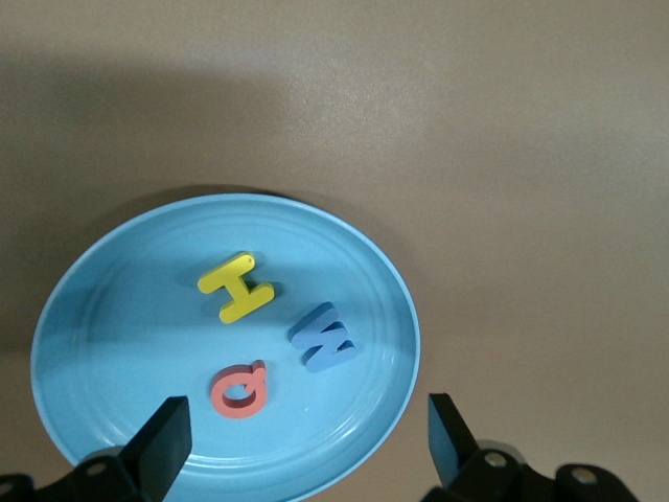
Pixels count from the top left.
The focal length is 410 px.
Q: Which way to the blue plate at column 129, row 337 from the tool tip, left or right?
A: Left.
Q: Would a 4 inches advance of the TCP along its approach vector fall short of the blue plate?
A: No.
